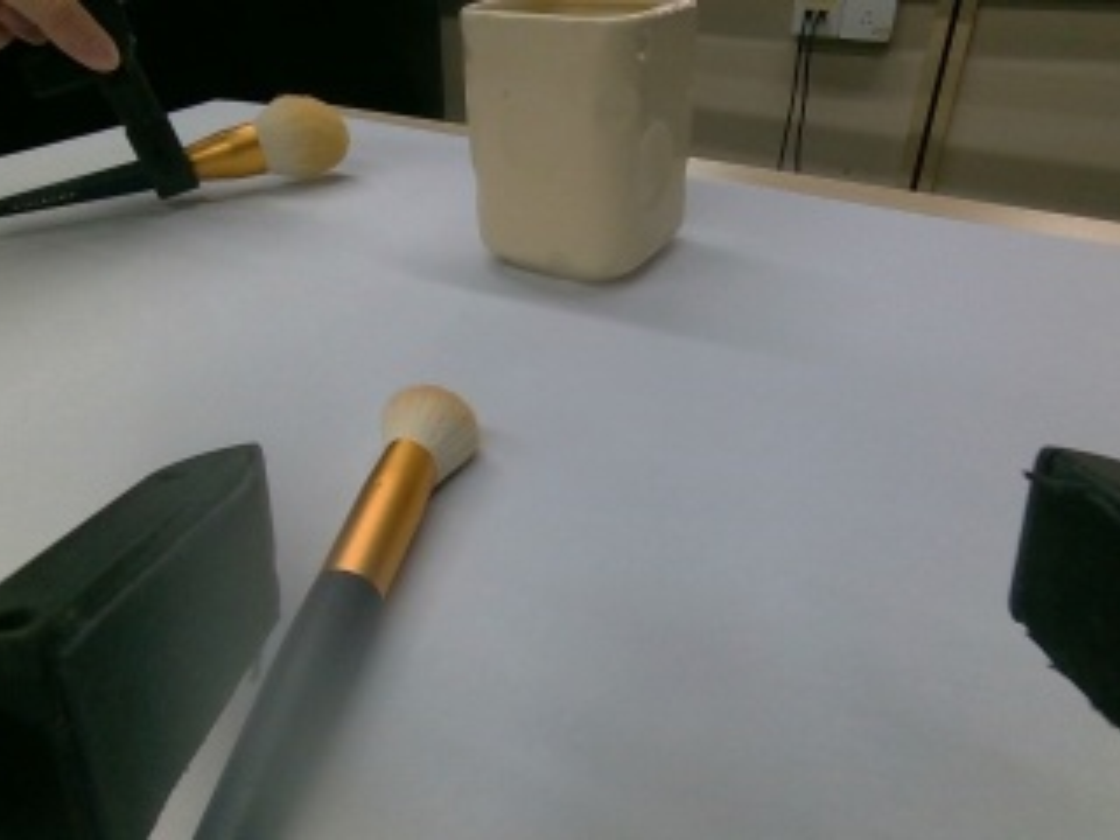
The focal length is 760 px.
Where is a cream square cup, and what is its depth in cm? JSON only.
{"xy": [579, 134], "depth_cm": 29.9}
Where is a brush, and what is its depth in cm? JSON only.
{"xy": [358, 561], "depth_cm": 18.3}
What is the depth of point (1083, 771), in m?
0.152
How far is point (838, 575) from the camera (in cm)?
19.7
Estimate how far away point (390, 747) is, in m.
0.160
